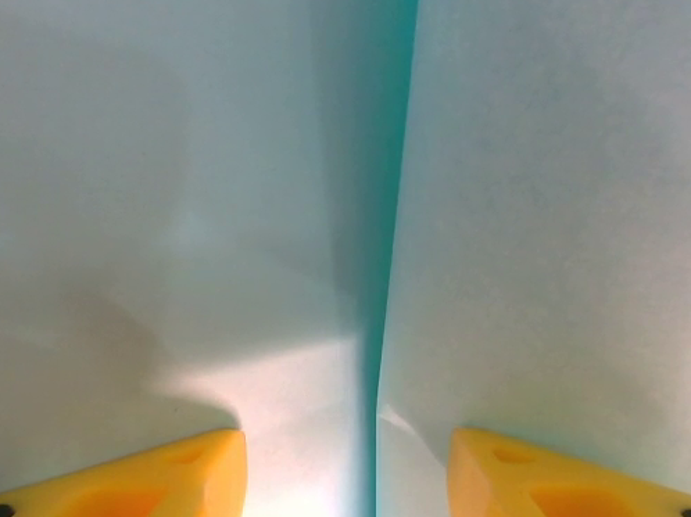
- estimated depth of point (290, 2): 6.5cm
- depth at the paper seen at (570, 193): 6.9cm
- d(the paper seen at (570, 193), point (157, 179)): 5.1cm
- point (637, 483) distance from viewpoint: 7.1cm
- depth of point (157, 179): 6.3cm
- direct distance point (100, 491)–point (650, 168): 7.9cm
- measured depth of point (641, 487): 7.0cm
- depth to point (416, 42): 7.7cm
